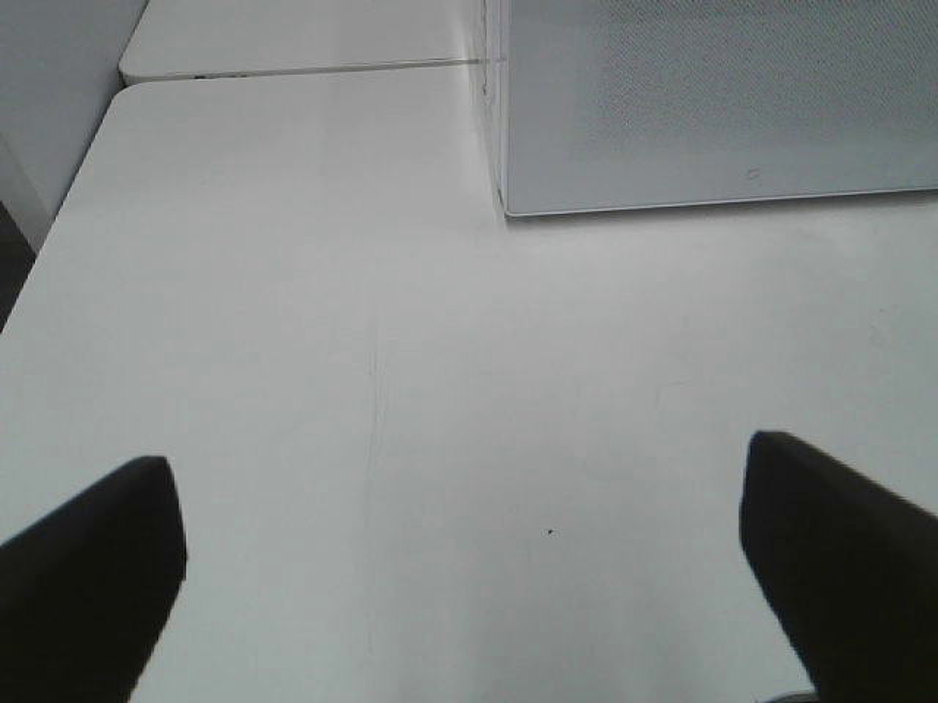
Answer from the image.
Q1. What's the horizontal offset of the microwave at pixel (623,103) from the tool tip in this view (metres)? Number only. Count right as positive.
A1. 0.105

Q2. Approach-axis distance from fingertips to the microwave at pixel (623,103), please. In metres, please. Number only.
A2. 0.375

